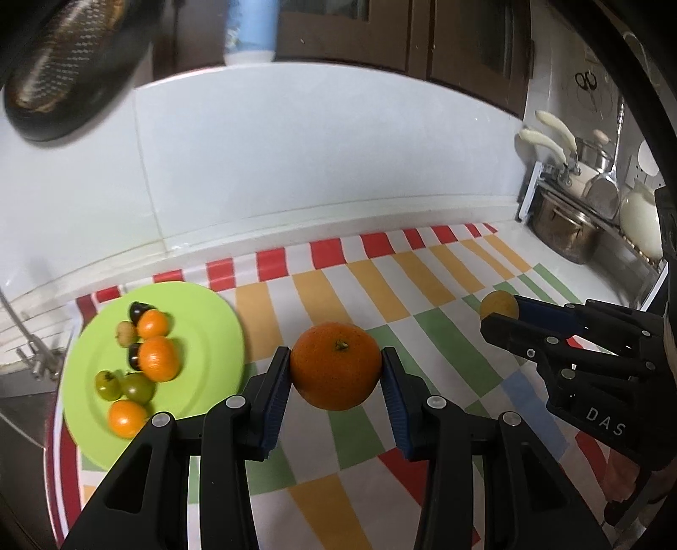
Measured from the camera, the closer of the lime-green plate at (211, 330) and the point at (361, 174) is the lime-green plate at (211, 330).
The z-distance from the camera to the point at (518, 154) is 16.2 inches.
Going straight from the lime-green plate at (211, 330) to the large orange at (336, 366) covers 7.1 inches.
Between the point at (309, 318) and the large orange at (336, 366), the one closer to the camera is the large orange at (336, 366).
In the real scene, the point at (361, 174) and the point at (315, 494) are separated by 13.8 inches, point to point.
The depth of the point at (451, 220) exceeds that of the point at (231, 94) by 9.0 inches.
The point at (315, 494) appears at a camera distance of 5.4 inches.
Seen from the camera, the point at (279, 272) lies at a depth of 12.6 inches.
